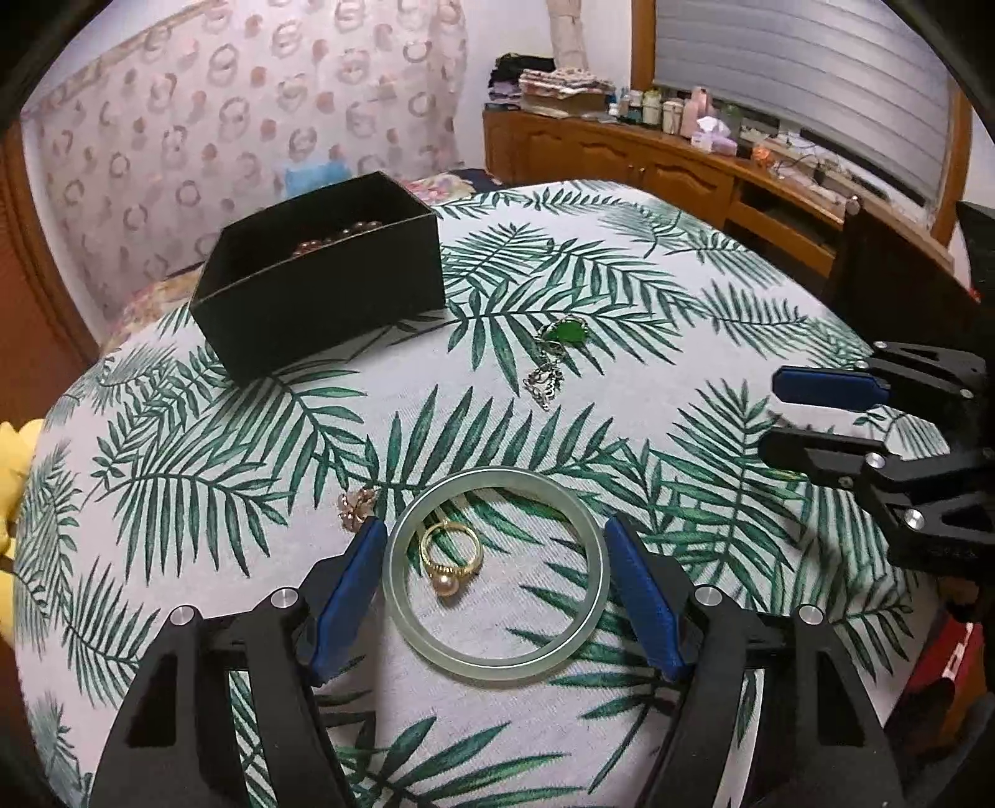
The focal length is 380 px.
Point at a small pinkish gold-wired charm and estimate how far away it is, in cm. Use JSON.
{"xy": [443, 576], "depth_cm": 11.1}
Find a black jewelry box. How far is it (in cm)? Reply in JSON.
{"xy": [264, 307], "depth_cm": 15.0}
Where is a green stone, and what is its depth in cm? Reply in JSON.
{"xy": [571, 332], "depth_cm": 18.4}
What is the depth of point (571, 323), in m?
0.186
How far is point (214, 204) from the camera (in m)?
1.261
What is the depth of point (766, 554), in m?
0.113
